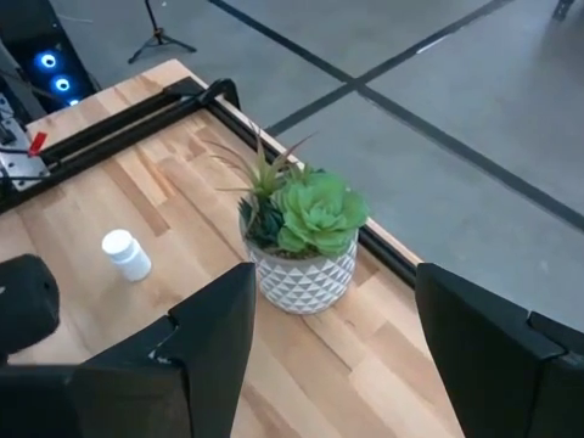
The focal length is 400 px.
If I drew a straight line from pixel [512, 271] to the plant pot at [303, 274], how long would it be?
a. 75cm
b. 130cm
b
distance camera the plant pot at [303, 274]
a. 28cm
b. 41cm
c. 19cm
b
Checking: how far is pixel [389, 74] from my camera right now?
a. 149cm
b. 221cm
b
Of the two, pixel [205, 187] and pixel [505, 246], which one is farther back?
a. pixel [505, 246]
b. pixel [205, 187]
a
Camera-wise, pixel [286, 96] or pixel [96, 342], which is closer?
a. pixel [96, 342]
b. pixel [286, 96]
a
Guess how far pixel [428, 95] is from the lens.
a. 559cm
b. 207cm
c. 340cm
b
Looking at this photo, what's the depth of pixel [512, 271]?
a. 142cm
b. 68cm
a
How long would a straight line from pixel [286, 96] to pixel [505, 246] be?
a. 37cm
b. 132cm
c. 70cm
d. 19cm
b
